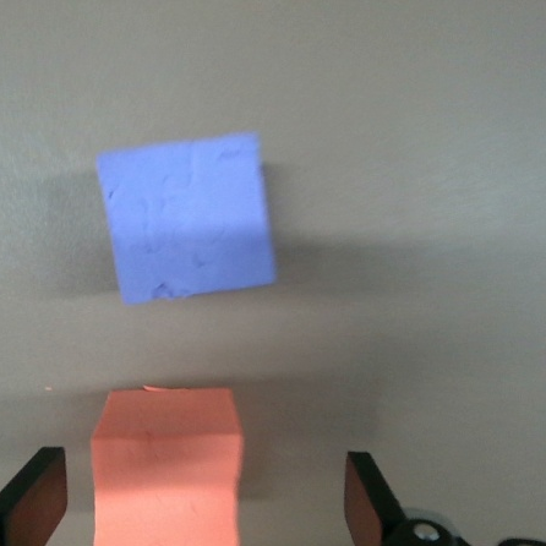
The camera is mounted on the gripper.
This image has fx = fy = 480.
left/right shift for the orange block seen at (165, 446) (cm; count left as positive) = 1.9
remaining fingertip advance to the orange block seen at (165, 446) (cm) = 3.3
